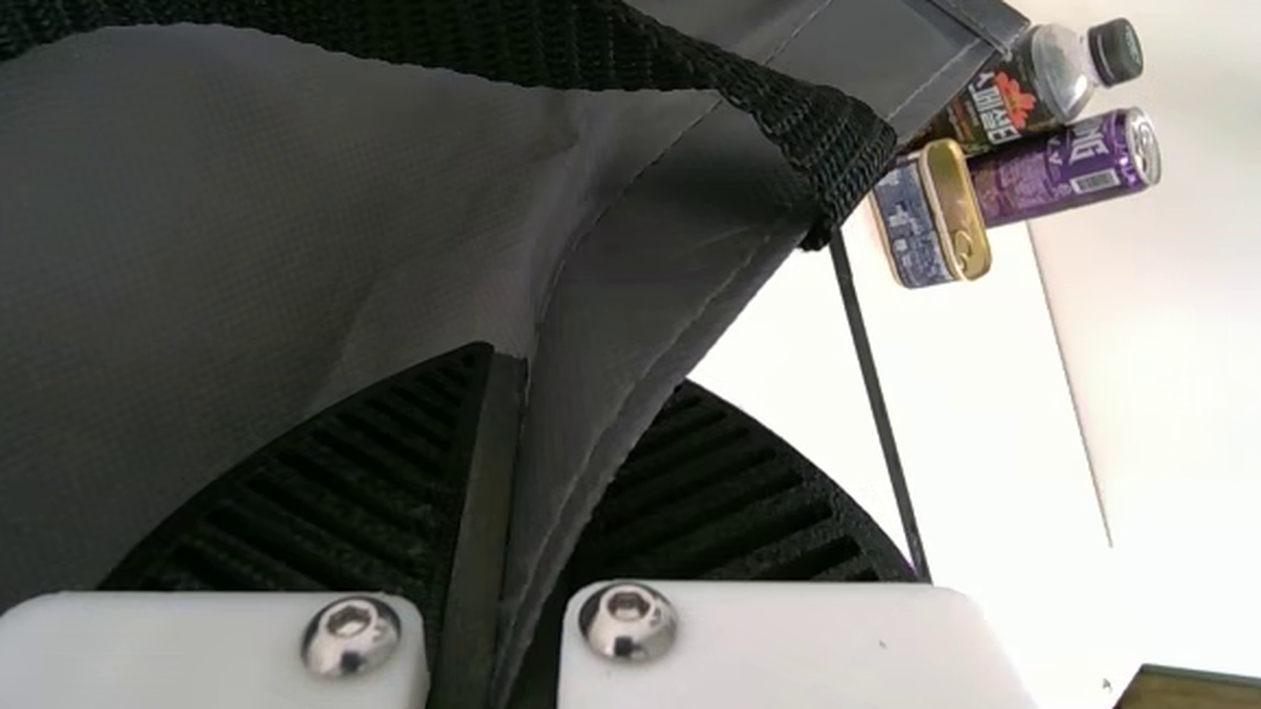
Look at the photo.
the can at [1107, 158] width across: 4.7 cm
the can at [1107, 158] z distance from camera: 51.8 cm
